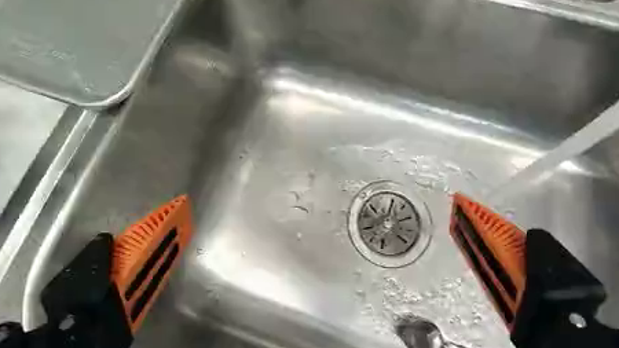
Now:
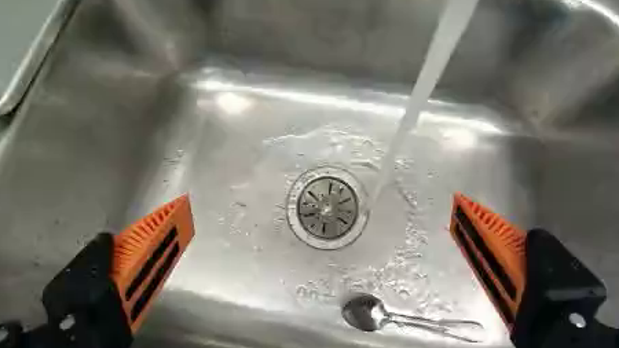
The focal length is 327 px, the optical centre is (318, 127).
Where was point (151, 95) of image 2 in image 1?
[232, 90]
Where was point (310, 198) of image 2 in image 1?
[370, 212]
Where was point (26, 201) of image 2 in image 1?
[124, 186]
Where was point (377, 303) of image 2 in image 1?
[434, 329]
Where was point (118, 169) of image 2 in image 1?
[195, 161]
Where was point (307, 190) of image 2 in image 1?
[368, 203]
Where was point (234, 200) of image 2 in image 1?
[295, 203]
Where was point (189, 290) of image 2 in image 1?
[245, 289]
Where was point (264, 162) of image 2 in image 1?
[329, 170]
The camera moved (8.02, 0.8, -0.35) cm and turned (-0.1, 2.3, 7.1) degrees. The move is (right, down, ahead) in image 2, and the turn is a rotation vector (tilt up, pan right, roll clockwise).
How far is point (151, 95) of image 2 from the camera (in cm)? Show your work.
Same point in image 1: (232, 90)
Lens distortion: small
Without the rotation = (232, 90) rotated by (0.1, -2.3, -7.1) degrees = (214, 101)
Parallax in x = 214 - 151 = 63 px
Pixels from centre = 214 - 318 = -104 px
Depth = (focal length * move right - pixels from centre * move ahead) / parallax = (327 * 8.02 - (-104) * (-0.35)) / 63 = (2622.54 - 36.4) / 63 = 2586.14 / 63 = 41.0 cm
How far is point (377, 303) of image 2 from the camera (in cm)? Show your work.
Same point in image 1: (434, 329)
Lens distortion: small
Without the rotation = (434, 329) rotated by (0.1, -2.3, -7.1) degrees = (443, 310)
Parallax in x = 443 - 377 = 66 px
Pixels from centre = 443 - 318 = 125 px
Depth = (focal length * move right - pixels from centre * move ahead) / parallax = (327 * 8.02 - 125 * (-0.35)) / 66 = (2622.54 - (-43.75)) / 66 = 2666.29 / 66 = 40.4 cm
